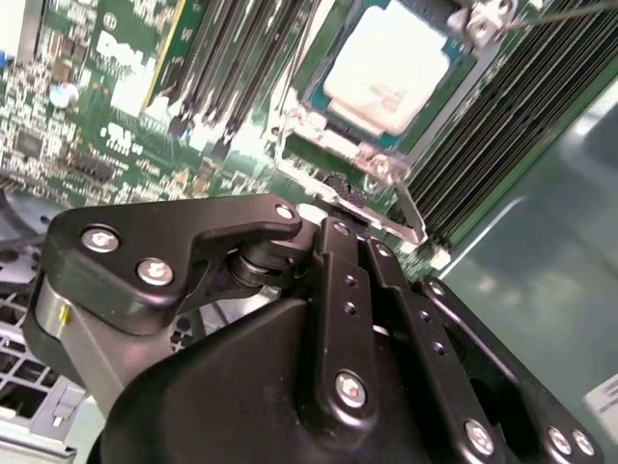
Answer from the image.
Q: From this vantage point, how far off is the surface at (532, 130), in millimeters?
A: ~180 millimeters
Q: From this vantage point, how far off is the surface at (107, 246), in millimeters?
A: ~70 millimeters
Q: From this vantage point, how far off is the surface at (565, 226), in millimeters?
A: ~162 millimeters
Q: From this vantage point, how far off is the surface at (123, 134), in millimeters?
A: ~184 millimeters
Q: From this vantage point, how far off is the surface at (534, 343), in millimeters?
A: ~150 millimeters
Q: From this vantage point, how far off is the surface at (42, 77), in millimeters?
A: ~170 millimeters
